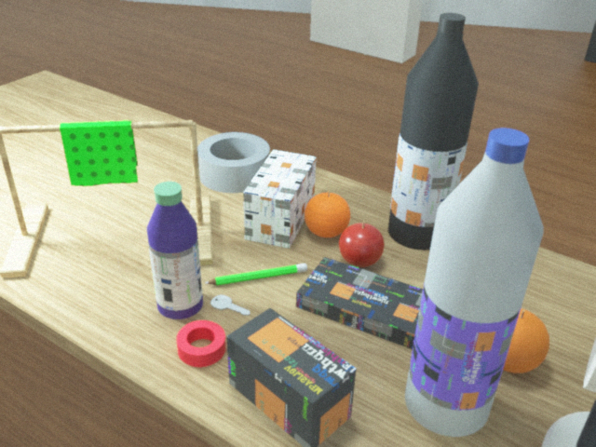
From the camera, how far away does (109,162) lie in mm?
824

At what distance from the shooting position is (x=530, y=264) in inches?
20.78

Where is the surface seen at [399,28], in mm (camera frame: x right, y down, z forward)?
(540, -1043, 3413)

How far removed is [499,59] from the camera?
359.7cm

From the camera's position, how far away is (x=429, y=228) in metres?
0.87

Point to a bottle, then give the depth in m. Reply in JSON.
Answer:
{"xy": [474, 290], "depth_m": 0.531}

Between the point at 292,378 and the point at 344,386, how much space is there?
0.166 ft

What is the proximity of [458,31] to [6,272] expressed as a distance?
2.074ft

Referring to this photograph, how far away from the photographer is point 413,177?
0.83 metres

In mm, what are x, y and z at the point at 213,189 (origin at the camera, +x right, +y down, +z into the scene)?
(-133, -54, 1007)

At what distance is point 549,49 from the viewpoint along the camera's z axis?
3.74 m

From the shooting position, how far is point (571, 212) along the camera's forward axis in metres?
2.32

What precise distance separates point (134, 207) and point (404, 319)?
454mm

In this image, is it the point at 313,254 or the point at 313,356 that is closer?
the point at 313,356

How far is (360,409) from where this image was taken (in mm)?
663

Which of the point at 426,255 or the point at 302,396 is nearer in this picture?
the point at 302,396

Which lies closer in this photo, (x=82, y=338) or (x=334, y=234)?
(x=82, y=338)

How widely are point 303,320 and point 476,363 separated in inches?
9.71
